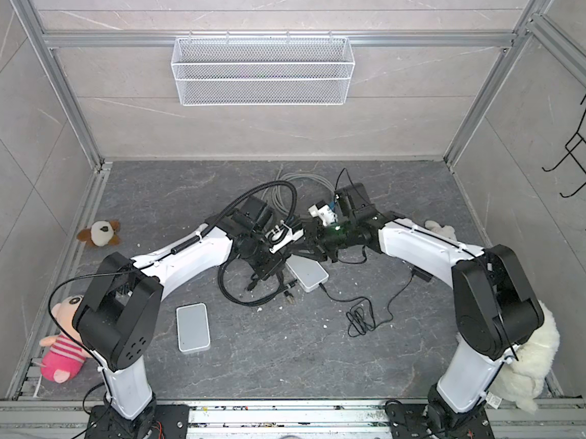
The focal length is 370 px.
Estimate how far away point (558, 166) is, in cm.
82.5
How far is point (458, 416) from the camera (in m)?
0.632
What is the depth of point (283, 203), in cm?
111.6
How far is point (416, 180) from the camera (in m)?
1.183
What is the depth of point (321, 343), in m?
0.858
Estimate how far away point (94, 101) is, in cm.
110.3
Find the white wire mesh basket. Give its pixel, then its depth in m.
(227, 61), 0.942 m
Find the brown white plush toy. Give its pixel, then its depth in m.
(101, 233), 1.019 m
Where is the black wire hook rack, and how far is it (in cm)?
(581, 151), 78.7 cm
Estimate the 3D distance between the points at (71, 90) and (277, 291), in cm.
80.6
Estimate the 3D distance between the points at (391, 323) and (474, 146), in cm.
66.7
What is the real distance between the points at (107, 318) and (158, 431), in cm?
39.7
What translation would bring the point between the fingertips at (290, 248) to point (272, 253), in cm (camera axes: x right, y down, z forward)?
-4.7, -0.2, -9.1
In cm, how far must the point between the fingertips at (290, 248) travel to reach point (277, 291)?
12.6
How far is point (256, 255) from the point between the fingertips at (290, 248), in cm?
14.7
